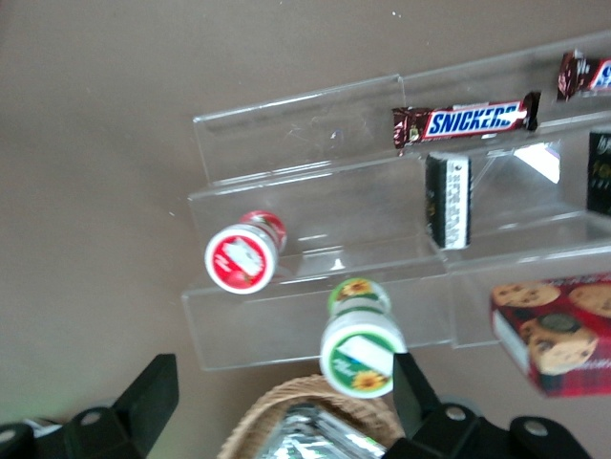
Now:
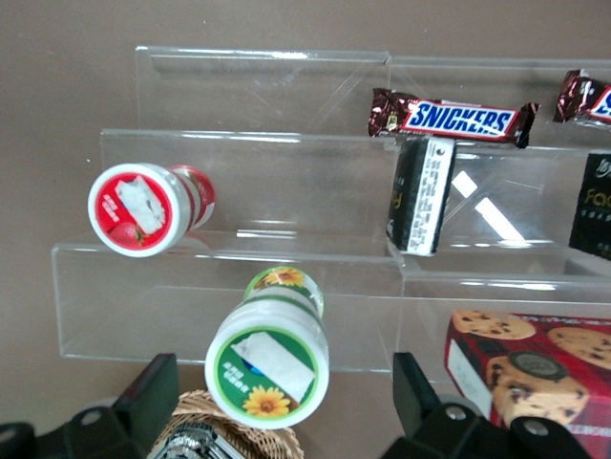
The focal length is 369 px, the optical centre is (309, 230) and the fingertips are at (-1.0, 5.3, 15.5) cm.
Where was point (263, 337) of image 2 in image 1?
[356, 339]
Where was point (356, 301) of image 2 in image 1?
[414, 293]
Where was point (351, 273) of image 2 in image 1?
[405, 273]
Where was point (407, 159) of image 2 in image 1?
[432, 175]
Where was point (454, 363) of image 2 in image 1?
[499, 328]
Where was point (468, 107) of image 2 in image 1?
[477, 108]
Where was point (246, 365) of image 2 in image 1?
[348, 359]
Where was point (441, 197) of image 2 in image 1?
[465, 201]
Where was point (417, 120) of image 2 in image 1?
[435, 128]
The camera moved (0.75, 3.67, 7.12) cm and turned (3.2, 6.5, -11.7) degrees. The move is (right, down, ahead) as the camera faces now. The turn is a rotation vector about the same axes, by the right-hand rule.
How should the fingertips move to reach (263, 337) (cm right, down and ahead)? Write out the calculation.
Match in image 1: (356, 339)
Lens distortion: small
Without the rotation = (356, 339) rotated by (-3.2, -6.5, 11.7) degrees = (289, 364)
Shift in y = 364 − 337 = 27 px
Pixels from centre = 364 − 230 = 134 px
Depth = (focal length × move down − pixels from centre × move ahead) / shift = (369 × 3.67 − 134 × 7.12) / 27 = (1354.23 − 954.08) / 27 = 400.15 / 27 = 14.8 cm
Right of the camera = (x − centre x) × depth / focal length = (263 − 309) × 14.8 / 369 = -1.8 cm
Down from the camera = (y − centre y) × depth / focal length = (337 − 230) × 14.8 / 369 = 4.3 cm
Offset = (right, down, depth) − fingertips = (-1.8, 4.3, 14.8) − (-1.0, 5.3, 15.5) = (-0.8, -1.0, -0.7) cm
If I closed now, would that point be between the fingertips? maybe
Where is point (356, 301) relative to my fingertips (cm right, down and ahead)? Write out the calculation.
Match in image 1: (414, 293)
Lens distortion: small
Without the rotation = (414, 293) rotated by (-3.2, -6.5, 11.7) degrees = (355, 328)
Shift in y = 328 − 301 = 27 px
Pixels from centre = 328 − 230 = 98 px
Depth = (focal length × move down − pixels from centre × move ahead) / shift = (369 × 3.67 − 98 × 7.12) / 27 = (1354.23 − 697.76) / 27 = 656.47 / 27 = 24.3 cm
Right of the camera = (x − centre x) × depth / focal length = (356 − 309) × 24.3 / 369 = 3.1 cm
Down from the camera = (y − centre y) × depth / focal length = (301 − 230) × 24.3 / 369 = 4.7 cm
Offset = (right, down, depth) − fingertips = (3.1, 4.7, 24.3) − (-1.0, 5.3, 15.5) = (4.1, -0.6, 8.8) cm
If I closed now, would that point be between the fingertips? no
